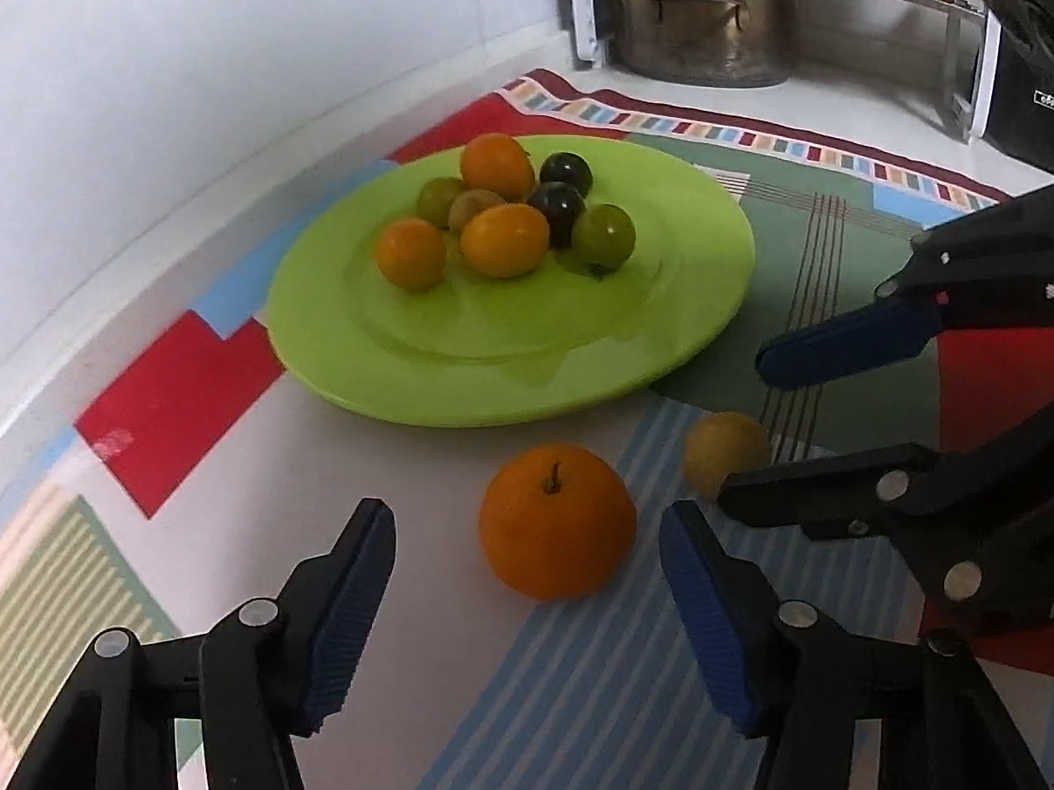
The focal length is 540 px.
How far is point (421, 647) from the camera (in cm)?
13.0
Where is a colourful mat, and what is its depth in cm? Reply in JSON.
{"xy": [533, 697], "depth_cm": 11.7}
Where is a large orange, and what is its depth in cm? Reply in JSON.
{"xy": [557, 533], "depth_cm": 11.8}
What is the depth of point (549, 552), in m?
0.118
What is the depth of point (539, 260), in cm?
22.4
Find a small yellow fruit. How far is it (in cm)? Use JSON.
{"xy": [726, 453], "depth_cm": 13.8}
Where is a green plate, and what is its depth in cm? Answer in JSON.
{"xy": [621, 340], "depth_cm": 18.4}
